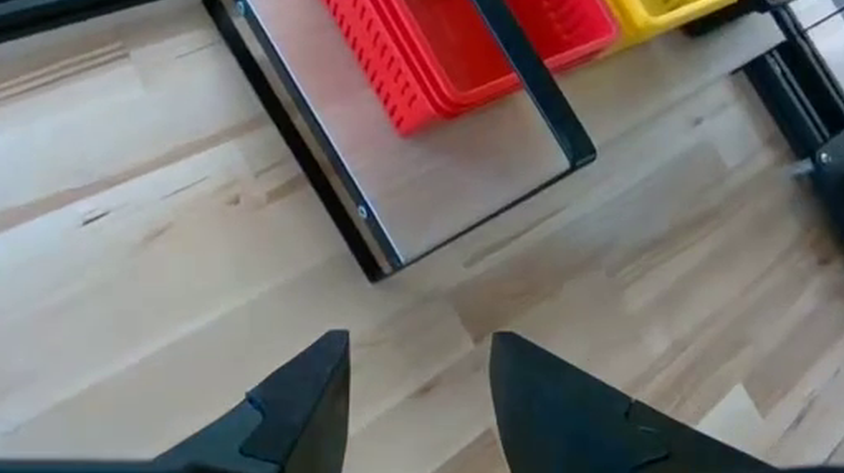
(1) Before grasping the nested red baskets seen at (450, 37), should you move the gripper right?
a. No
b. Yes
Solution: b
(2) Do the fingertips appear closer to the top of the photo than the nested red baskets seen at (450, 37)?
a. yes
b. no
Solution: b
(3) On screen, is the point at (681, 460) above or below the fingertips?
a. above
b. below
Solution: b
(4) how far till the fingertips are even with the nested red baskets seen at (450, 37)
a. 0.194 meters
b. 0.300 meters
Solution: a
